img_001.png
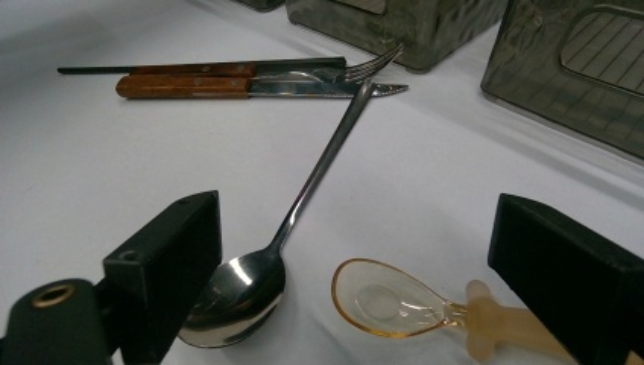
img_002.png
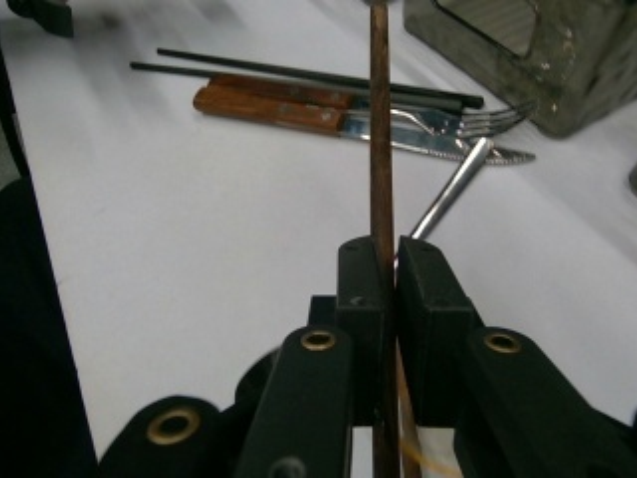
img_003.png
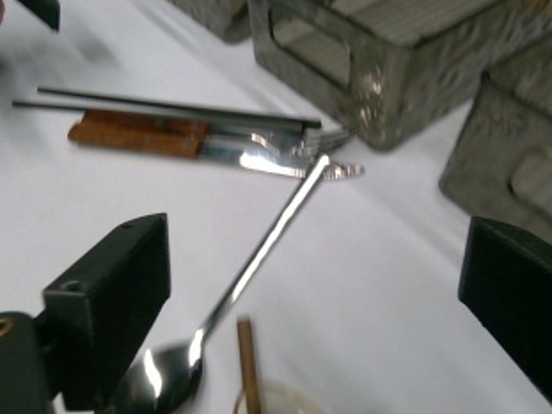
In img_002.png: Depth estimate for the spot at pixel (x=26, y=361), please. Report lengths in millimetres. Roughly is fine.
Close to 283 mm.
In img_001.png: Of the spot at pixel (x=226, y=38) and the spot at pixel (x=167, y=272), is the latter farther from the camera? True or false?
false
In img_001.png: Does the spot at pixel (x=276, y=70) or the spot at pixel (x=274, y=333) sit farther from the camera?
My answer is the spot at pixel (x=276, y=70).
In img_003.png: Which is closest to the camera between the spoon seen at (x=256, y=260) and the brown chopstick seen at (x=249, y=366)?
Pretty sure it's the brown chopstick.
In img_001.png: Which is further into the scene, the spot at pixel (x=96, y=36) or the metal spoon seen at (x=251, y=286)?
The spot at pixel (x=96, y=36) is further away.
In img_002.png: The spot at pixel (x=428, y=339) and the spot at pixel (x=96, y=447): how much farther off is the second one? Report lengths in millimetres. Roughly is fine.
101 mm behind.
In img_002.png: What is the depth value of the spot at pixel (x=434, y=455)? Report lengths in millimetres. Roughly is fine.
The camera is 152 mm from the spot at pixel (x=434, y=455).
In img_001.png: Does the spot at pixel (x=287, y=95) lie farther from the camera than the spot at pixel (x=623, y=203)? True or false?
true
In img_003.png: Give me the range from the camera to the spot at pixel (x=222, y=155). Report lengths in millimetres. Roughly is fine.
255 mm or so.
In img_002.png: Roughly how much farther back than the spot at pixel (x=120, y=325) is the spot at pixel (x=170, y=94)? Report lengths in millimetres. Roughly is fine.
97 mm, approximately.
